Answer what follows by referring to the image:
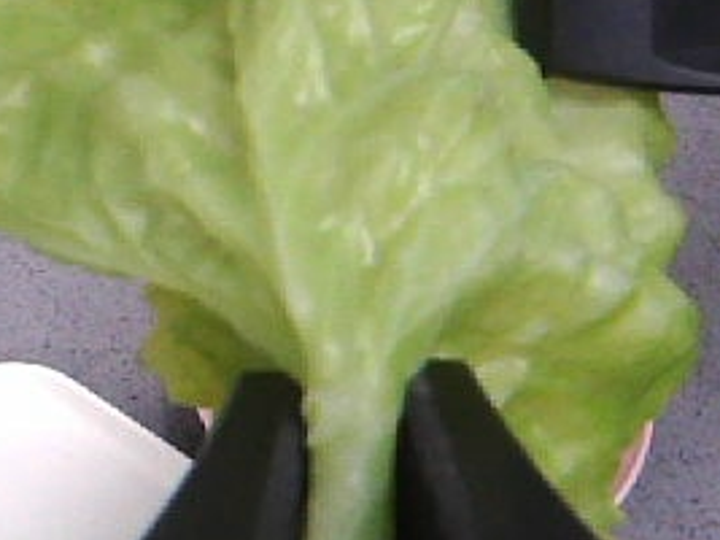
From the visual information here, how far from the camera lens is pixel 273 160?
117 millimetres

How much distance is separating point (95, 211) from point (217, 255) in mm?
12

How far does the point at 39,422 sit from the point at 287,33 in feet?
1.376

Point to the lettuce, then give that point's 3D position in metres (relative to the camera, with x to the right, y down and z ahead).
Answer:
(295, 44), at (-0.006, -0.020, 0.120)

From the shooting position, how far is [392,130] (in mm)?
121

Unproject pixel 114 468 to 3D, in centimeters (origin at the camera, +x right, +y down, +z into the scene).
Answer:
(-9.2, 7.3, 51.0)

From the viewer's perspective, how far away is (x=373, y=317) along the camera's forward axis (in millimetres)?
115

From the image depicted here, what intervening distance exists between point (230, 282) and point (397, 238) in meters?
0.015

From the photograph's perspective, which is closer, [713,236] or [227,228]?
[227,228]

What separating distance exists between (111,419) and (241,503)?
1.435 ft

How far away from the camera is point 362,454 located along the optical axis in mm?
109

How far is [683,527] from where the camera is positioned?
55.4 cm

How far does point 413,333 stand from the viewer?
11.6 centimetres

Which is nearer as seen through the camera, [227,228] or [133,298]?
[227,228]

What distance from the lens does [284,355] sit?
0.117 m

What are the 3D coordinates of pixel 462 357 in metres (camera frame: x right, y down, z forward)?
(0.009, 0.008, 0.127)

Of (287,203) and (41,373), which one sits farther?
(41,373)

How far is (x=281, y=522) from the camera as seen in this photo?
9.3 centimetres
